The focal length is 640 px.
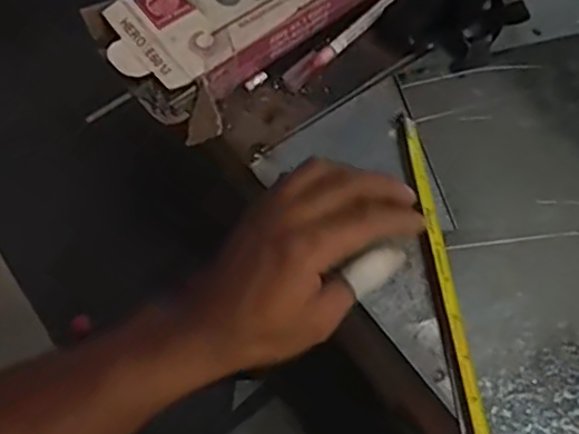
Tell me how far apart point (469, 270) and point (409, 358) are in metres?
0.08

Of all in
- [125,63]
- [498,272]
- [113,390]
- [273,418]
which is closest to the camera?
[113,390]

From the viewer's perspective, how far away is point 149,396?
37.4cm

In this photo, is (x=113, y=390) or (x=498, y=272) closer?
(x=113, y=390)

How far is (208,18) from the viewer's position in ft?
1.54

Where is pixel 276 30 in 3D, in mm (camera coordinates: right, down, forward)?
(-8, -135, 474)

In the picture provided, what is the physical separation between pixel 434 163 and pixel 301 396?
655 millimetres

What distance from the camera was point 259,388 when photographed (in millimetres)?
1062

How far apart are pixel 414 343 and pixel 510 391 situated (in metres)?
0.06

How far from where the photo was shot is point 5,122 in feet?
5.16

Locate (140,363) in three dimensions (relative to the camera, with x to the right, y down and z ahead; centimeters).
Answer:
(-7.9, 8.0, 36.9)

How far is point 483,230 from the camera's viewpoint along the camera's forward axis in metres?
0.42

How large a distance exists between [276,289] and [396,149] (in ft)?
0.52

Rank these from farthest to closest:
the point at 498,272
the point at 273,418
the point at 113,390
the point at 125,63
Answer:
1. the point at 273,418
2. the point at 125,63
3. the point at 498,272
4. the point at 113,390

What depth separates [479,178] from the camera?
1.420ft

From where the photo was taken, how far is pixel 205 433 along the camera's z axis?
103.9 centimetres

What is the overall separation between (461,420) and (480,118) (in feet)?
0.70

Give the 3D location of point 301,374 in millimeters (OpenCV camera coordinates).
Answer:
(21, 246, 1014)

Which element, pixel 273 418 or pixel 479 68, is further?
pixel 273 418

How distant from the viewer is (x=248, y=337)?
359mm

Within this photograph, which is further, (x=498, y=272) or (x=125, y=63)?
(x=125, y=63)

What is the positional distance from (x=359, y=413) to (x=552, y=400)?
639 millimetres

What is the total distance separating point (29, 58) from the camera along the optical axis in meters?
1.53
